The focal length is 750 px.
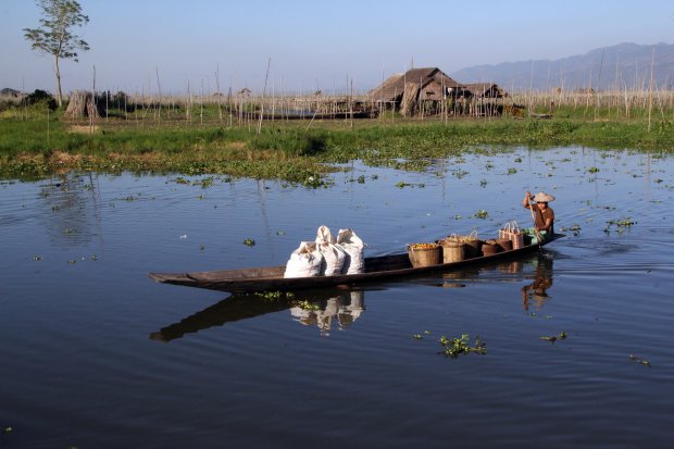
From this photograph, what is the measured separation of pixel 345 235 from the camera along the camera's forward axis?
9430 millimetres

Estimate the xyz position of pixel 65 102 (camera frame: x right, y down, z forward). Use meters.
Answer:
(-15.23, -6.84, 42.16)

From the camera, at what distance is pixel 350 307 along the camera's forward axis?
8.69m

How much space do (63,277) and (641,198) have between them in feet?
38.8

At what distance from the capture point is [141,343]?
7.50m

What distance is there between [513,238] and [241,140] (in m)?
15.2

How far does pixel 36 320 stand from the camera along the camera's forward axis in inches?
325

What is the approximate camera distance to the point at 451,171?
70.5 ft

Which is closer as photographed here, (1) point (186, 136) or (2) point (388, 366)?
(2) point (388, 366)

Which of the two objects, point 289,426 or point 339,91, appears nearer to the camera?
point 289,426

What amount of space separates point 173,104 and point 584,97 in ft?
86.3

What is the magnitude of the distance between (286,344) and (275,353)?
29 centimetres

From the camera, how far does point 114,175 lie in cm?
2109

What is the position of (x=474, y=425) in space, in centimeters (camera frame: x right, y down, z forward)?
(101, 148, 552)

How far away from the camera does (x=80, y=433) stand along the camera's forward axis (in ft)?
18.1

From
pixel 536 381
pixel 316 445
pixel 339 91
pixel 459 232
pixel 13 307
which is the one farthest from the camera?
pixel 339 91

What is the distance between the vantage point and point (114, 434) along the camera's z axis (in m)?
5.48

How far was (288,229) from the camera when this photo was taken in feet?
42.9

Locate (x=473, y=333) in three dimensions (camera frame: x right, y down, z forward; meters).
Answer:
(1.38, 1.10, 7.60)

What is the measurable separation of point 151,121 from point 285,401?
1249 inches

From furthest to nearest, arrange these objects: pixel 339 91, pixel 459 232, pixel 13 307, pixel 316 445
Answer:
pixel 339 91, pixel 459 232, pixel 13 307, pixel 316 445

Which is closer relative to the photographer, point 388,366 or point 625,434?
point 625,434

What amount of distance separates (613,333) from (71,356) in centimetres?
529
